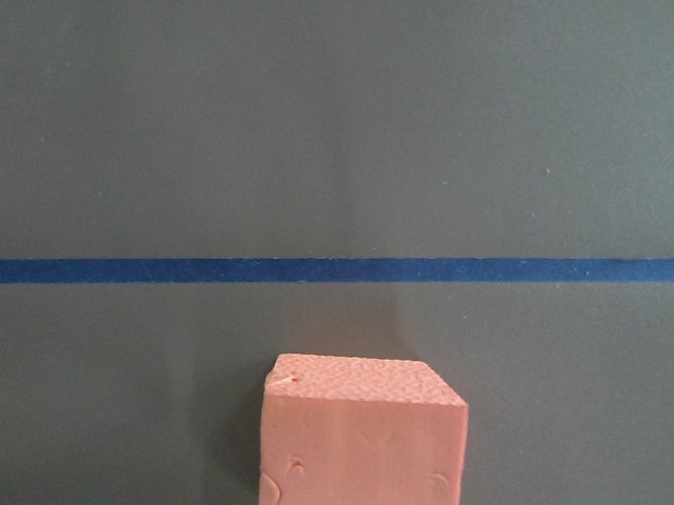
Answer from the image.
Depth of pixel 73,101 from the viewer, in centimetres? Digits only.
19.6
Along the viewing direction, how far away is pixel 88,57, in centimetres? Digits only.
19.6
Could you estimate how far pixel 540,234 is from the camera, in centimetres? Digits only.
20.2
